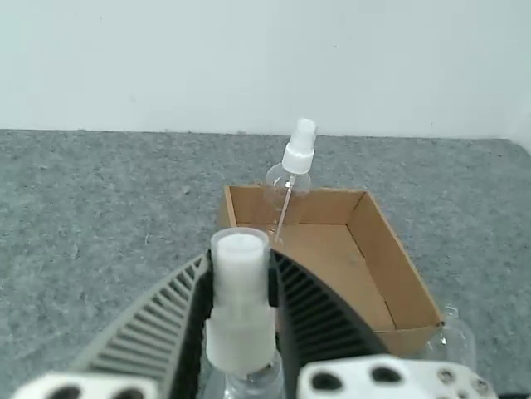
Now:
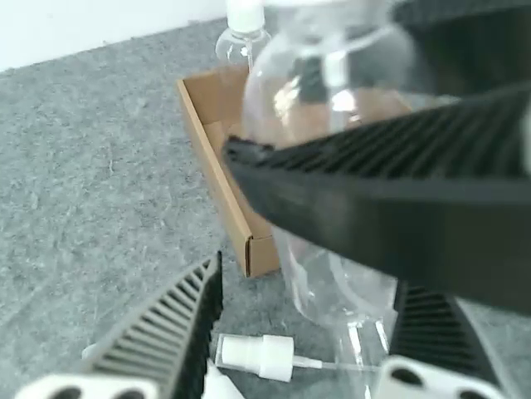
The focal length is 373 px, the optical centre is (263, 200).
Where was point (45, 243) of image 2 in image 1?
[74, 292]
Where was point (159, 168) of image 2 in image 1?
[186, 251]
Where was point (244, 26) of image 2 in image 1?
[294, 169]
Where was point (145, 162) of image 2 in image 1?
[176, 242]
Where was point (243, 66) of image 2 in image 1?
[283, 193]
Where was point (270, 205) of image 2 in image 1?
moved
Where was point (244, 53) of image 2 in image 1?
[287, 185]
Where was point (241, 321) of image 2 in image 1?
out of view
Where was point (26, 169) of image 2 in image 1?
[74, 220]
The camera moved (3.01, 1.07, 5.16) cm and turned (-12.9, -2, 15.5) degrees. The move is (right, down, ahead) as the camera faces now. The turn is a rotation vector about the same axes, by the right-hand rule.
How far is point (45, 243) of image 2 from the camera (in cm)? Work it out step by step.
Same point in image 1: (74, 292)
Lens distortion: small
With the camera's turn undone = (74, 292) rotated by (12.9, 2, -15.5) degrees = (116, 249)
Disparity in x = 116 - 45 = 71 px
Pixels from centre = 116 - 263 = -147 px
Depth = (focal length * move right - pixels from centre * move ahead) / disparity = (373 * 3.01 - (-147) * 5.16) / 71 = (1122.73 - (-758.52)) / 71 = 1881.25 / 71 = 26.5 cm
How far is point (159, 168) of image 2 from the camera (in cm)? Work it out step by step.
Same point in image 1: (186, 251)
Lens distortion: small
With the camera's turn undone = (186, 251) rotated by (12.9, 2, -15.5) degrees = (205, 184)
Disparity in x = 205 - 159 = 46 px
Pixels from centre = 205 - 263 = -58 px
Depth = (focal length * move right - pixels from centre * move ahead) / disparity = (373 * 3.01 - (-58) * 5.16) / 46 = (1122.73 - (-299.28)) / 46 = 1422.01 / 46 = 30.9 cm
